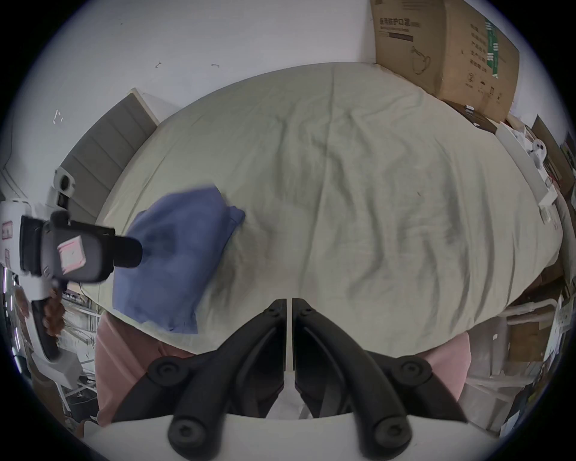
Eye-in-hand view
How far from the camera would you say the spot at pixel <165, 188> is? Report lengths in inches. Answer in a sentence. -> The camera sees the spot at pixel <165, 188> at a depth of 12.6 in.
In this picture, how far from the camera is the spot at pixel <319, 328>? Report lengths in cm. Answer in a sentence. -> In this image, the depth of the spot at pixel <319, 328> is roughly 7.1 cm.
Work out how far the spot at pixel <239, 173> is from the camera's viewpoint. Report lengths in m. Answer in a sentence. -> In this image, the depth of the spot at pixel <239, 173> is roughly 0.267 m.
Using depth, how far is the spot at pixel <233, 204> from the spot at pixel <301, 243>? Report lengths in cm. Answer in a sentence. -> The spot at pixel <233, 204> and the spot at pixel <301, 243> sit about 12.0 cm from each other.
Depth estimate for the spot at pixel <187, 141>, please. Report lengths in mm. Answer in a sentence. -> The distance between the lens and the spot at pixel <187, 141> is 411 mm.
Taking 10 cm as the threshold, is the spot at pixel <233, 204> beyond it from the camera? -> yes
